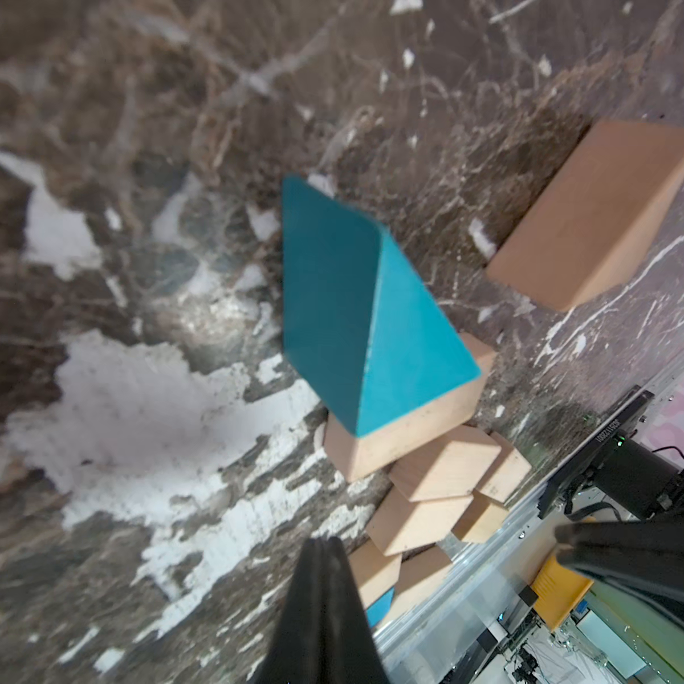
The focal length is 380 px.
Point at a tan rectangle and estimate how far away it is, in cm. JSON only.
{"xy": [440, 471], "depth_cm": 15.4}
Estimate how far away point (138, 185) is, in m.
0.060
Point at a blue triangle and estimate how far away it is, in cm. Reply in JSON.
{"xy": [372, 343], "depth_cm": 6.3}
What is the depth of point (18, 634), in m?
0.090
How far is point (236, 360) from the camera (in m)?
0.087
